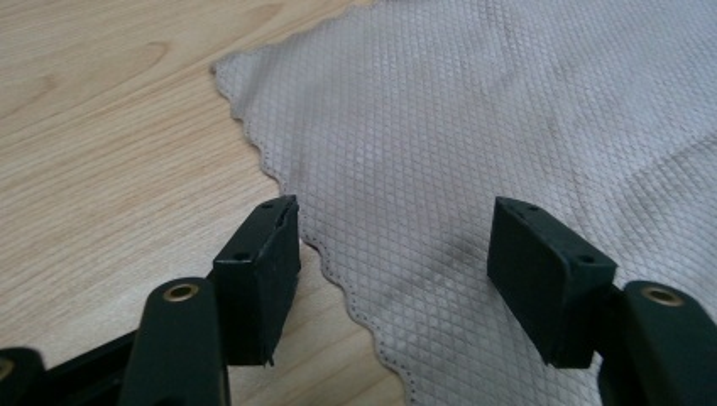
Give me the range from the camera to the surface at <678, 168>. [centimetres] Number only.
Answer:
12.9
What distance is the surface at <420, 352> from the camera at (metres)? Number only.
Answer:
0.098
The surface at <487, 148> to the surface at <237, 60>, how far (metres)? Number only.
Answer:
0.102
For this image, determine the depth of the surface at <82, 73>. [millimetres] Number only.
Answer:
139
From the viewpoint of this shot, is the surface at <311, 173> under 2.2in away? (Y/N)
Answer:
N
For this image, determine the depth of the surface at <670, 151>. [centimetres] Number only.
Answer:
13.3
